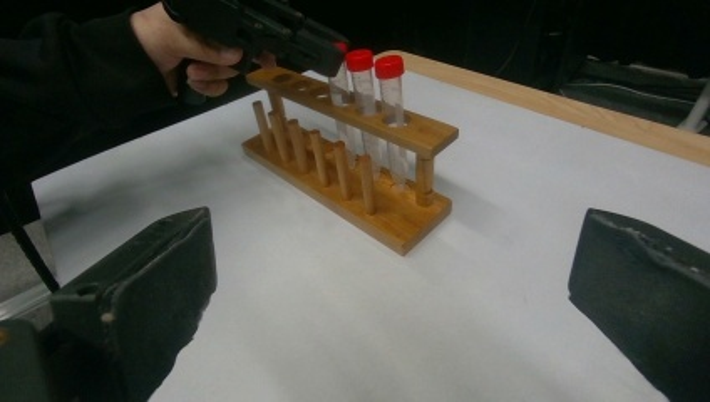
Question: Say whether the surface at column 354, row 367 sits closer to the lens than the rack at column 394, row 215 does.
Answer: Yes

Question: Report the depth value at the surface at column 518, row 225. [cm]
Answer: Around 30.7 cm

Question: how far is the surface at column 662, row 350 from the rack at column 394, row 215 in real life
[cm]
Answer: Around 24.4 cm

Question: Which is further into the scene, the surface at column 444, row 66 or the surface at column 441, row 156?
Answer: The surface at column 444, row 66

